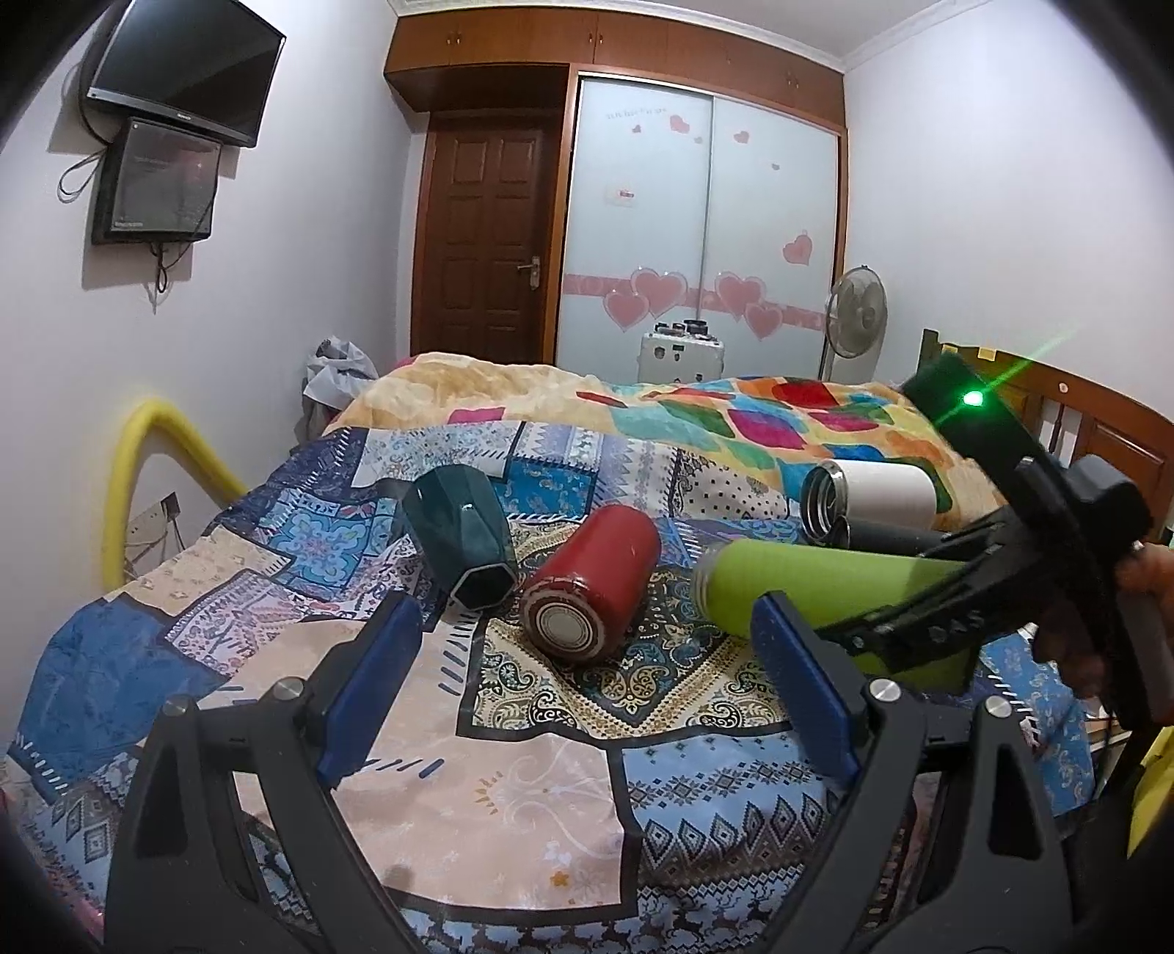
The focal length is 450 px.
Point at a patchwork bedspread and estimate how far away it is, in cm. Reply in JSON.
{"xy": [514, 793], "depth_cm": 15.3}
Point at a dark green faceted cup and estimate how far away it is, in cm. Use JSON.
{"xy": [459, 544], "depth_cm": 26.6}
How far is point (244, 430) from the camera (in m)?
1.165
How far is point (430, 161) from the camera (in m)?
2.212
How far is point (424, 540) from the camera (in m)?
0.279
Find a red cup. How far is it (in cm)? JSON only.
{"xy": [595, 580], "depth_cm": 22.8}
